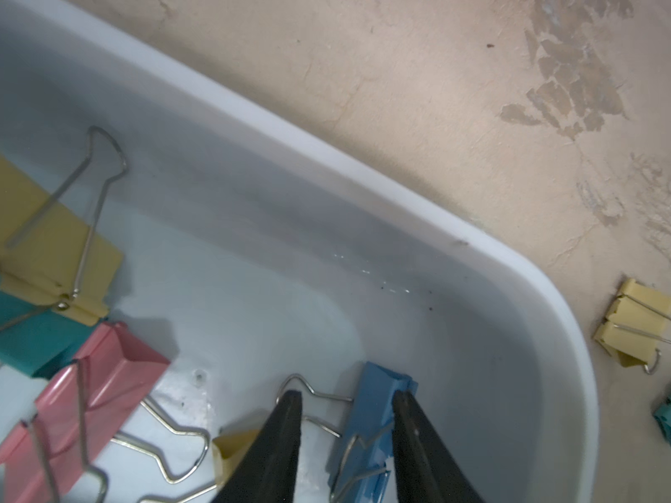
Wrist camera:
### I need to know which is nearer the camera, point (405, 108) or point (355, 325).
point (355, 325)

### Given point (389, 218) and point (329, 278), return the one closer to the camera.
point (389, 218)

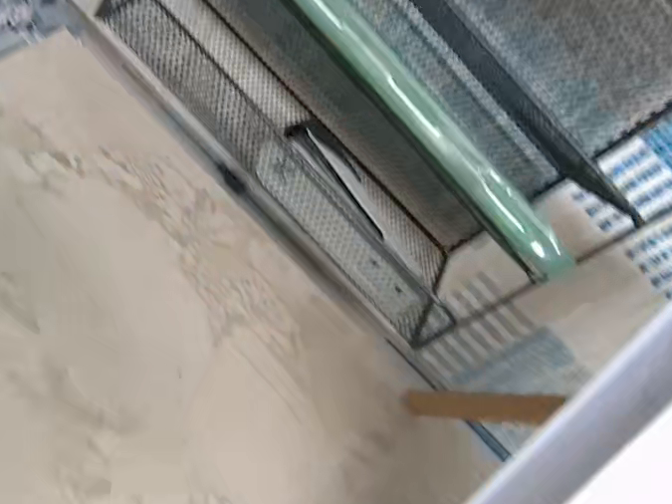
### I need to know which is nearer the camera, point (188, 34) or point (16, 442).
point (16, 442)

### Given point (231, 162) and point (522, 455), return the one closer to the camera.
point (522, 455)

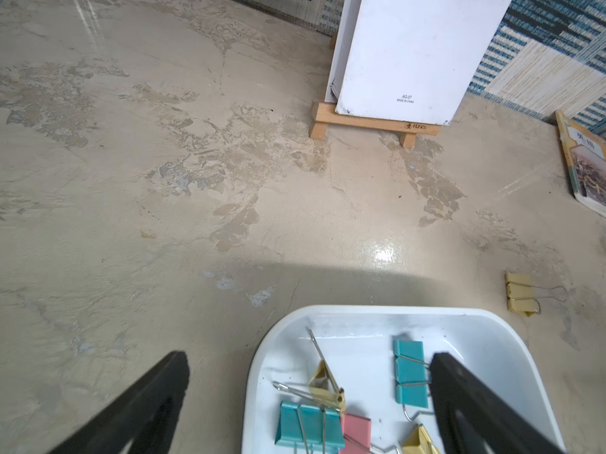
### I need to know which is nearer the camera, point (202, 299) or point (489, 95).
point (202, 299)

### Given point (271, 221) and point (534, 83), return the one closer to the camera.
point (271, 221)

